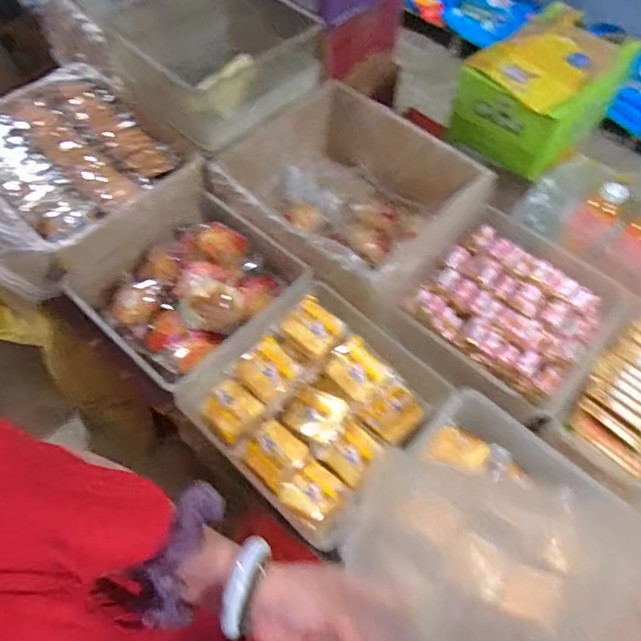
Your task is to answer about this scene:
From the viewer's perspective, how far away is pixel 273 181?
3.534 feet

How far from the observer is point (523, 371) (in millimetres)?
820

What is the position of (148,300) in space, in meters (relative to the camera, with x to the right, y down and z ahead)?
(-0.280, -0.033, 0.839)

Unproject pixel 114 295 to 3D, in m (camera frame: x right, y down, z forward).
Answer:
(-0.337, -0.040, 0.844)

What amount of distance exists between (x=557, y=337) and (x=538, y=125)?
0.483m

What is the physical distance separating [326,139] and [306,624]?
0.901 m

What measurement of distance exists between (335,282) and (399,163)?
0.342 metres

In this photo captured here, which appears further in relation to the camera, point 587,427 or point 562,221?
point 562,221

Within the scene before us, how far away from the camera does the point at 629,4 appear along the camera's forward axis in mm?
1794

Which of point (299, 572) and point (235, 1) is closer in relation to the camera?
point (299, 572)

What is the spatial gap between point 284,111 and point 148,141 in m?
0.259

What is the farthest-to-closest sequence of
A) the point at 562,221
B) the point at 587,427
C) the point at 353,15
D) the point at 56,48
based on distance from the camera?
the point at 56,48, the point at 353,15, the point at 562,221, the point at 587,427

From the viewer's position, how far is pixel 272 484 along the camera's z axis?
719 mm

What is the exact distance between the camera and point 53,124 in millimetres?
957

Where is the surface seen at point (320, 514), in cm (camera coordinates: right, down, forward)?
(0.0, 25.5, 67.7)

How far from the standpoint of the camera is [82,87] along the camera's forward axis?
3.215 feet

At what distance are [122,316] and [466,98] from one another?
824 mm

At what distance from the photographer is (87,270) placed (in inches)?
32.85

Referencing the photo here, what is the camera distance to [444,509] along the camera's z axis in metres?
0.704

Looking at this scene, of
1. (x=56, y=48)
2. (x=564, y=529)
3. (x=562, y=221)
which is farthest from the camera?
(x=56, y=48)

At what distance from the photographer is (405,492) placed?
0.718 m

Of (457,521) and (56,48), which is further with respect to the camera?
(56,48)

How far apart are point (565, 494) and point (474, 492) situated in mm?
114
